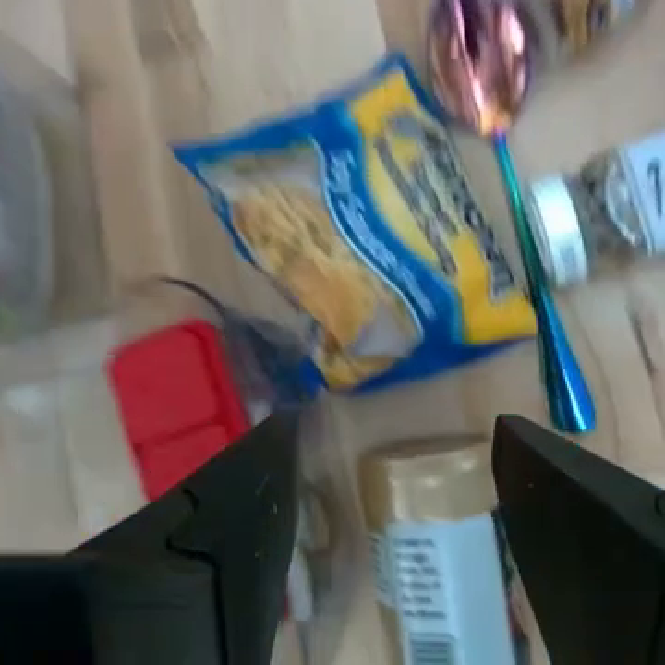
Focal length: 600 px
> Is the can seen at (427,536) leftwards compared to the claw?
no
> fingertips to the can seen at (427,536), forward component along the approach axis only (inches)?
3 in
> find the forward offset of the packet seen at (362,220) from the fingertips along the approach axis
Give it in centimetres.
14 cm
